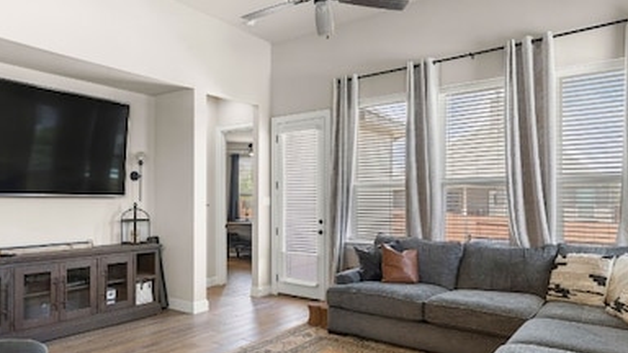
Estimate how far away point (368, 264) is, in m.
4.38
